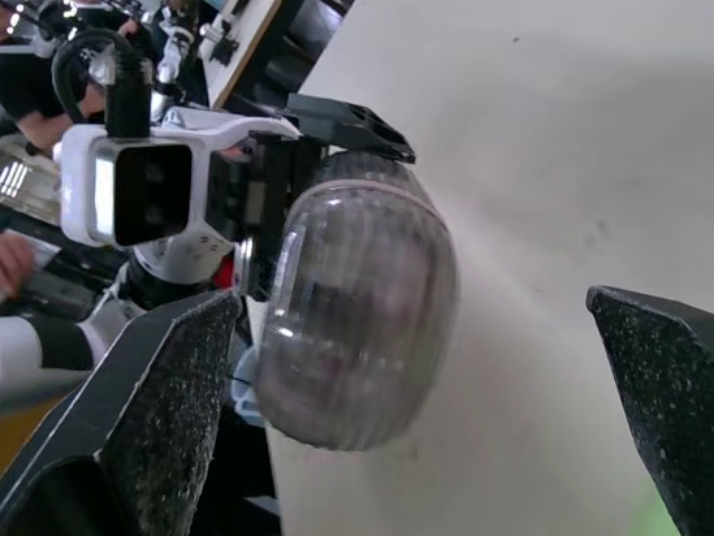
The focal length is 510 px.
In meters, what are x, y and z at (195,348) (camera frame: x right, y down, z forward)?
(-0.025, 0.013, 0.081)

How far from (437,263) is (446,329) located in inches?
0.76

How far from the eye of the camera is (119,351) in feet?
0.227

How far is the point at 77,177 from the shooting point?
0.202 m

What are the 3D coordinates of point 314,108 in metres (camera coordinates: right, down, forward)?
(-0.017, -0.064, 0.207)

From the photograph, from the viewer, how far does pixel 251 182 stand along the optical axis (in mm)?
230

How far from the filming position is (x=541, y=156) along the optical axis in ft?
0.910

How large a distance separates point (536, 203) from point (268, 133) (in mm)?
141

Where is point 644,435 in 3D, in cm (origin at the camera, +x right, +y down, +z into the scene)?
(4.8, 2.8, 8.3)

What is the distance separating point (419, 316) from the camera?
0.426 ft

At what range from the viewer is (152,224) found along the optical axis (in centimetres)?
21.8

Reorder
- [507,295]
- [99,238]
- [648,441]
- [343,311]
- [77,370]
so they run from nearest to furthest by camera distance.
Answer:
[648,441] → [343,311] → [99,238] → [507,295] → [77,370]

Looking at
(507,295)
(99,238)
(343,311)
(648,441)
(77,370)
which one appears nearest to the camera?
(648,441)

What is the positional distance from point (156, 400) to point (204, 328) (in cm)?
1.9

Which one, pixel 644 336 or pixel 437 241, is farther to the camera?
pixel 437 241

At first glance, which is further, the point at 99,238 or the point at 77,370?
the point at 77,370

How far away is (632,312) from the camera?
0.086 m

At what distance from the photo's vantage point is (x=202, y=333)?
8.3 cm

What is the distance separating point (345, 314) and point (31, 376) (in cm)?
32.1

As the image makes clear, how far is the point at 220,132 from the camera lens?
23.1 cm

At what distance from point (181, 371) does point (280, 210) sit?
0.169 metres

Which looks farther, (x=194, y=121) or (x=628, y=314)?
(x=194, y=121)

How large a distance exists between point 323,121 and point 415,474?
177 millimetres
